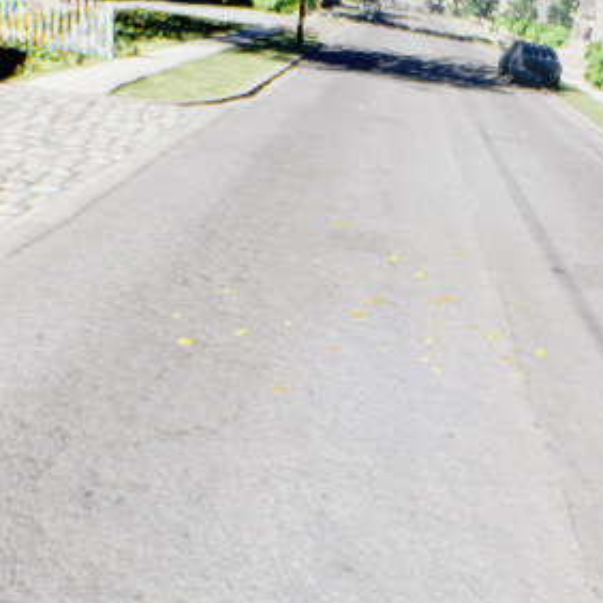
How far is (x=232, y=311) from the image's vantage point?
5.91 meters

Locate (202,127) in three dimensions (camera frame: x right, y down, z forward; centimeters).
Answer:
(-155, -294, 1188)

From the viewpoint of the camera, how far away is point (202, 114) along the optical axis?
507 inches

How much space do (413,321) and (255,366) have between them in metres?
1.58

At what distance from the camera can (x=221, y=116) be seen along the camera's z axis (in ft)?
42.4

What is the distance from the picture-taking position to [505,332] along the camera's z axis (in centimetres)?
595

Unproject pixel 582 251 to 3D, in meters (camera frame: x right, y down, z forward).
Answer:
(3.58, -0.64, 8.16)

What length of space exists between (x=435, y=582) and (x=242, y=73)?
15977 millimetres

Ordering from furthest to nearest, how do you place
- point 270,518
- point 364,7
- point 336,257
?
point 364,7 > point 336,257 > point 270,518

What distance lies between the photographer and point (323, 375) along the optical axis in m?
5.09

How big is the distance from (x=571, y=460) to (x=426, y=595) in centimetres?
158

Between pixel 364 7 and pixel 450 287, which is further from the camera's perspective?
pixel 364 7

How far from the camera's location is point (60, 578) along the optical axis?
11.2 ft

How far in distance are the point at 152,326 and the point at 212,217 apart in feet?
8.65

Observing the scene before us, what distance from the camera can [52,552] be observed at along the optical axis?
3.55m

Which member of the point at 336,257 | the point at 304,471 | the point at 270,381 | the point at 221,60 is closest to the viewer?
the point at 304,471

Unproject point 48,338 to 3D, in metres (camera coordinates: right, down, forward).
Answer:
(-1.70, 0.24, 5.31)

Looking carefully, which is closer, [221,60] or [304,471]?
[304,471]

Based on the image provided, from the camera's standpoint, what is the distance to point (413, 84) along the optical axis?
69.4ft

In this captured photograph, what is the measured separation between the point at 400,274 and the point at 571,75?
32.1 meters

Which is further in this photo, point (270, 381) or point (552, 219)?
point (552, 219)

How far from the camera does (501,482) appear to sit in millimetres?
4100

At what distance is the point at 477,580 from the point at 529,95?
22803 millimetres
